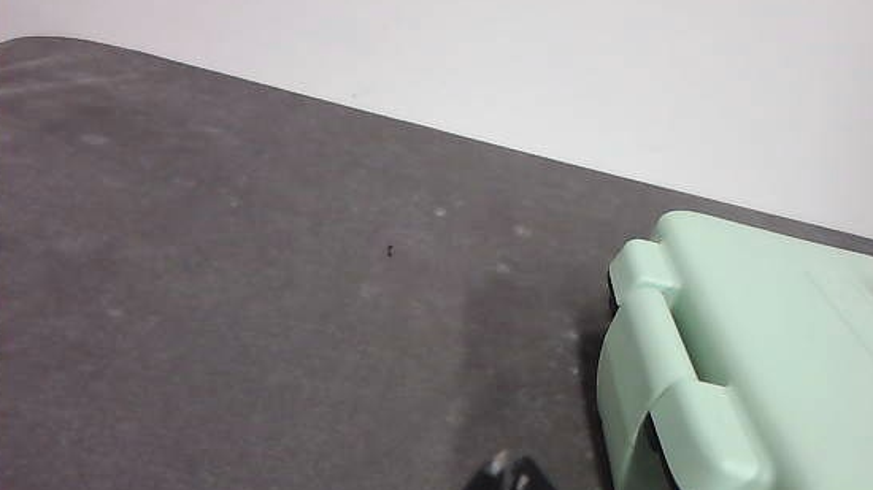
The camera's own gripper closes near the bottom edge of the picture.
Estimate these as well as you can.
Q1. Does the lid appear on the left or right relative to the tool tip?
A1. right

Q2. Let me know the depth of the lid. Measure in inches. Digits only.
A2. 10

